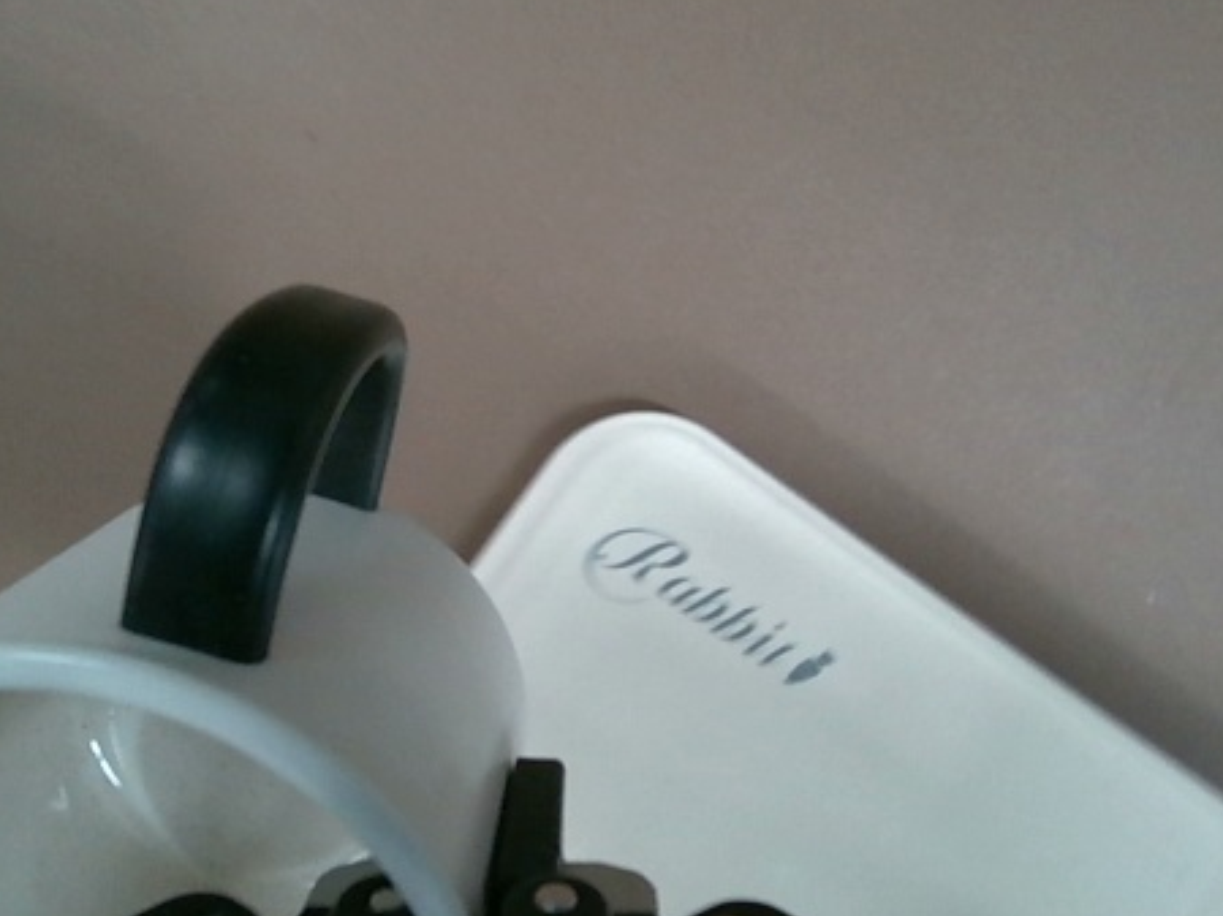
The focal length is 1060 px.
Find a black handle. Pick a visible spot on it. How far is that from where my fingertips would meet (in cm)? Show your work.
Where the fingertips would meet: at (499, 855), depth ≈ 16.4 cm
Black handle: at (289, 403), depth ≈ 10.9 cm
Forward = object depth - fingertip depth = 10.9 - 16.4 = -5.5 cm
Right of the fingertips ≈ -1.8 cm
Down from the fingertips ≈ -6.8 cm
Straight-line distance = sqrt(forward^2 + right^2 + down^2) = sqrt((-5.5)^2 + (-1.8)^2 + (-6.8)^2) = 8.9 cm
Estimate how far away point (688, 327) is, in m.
0.32
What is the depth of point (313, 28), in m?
0.30
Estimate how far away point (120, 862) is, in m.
0.18
